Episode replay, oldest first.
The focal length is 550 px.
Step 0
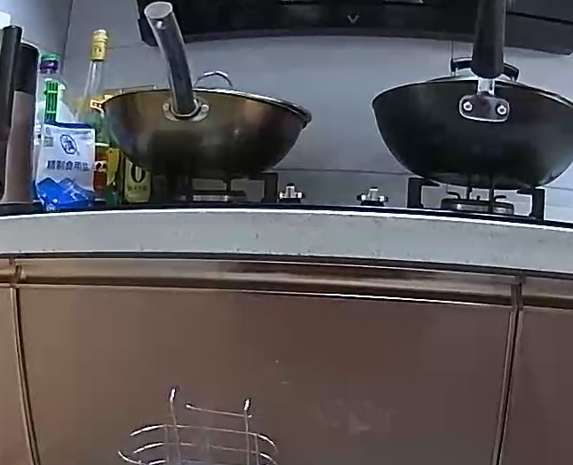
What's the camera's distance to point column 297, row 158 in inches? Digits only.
44.5
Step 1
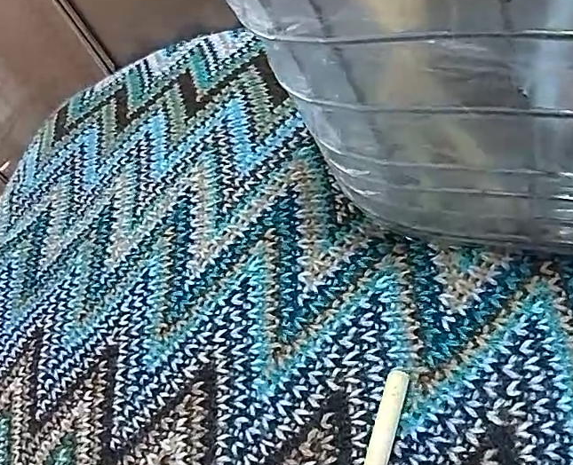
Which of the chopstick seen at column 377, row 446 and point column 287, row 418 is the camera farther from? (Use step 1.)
point column 287, row 418
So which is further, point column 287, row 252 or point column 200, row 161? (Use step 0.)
point column 200, row 161
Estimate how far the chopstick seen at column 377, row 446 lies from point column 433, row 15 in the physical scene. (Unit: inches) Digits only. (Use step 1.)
4.2
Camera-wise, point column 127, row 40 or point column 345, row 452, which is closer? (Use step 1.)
point column 345, row 452
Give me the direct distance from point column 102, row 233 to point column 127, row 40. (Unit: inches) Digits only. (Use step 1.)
4.8
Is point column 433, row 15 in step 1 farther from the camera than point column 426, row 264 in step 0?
nope
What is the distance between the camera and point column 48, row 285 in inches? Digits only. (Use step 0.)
23.6
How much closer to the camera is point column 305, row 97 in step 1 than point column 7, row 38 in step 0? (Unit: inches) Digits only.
19.2
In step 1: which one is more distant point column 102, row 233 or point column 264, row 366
point column 102, row 233
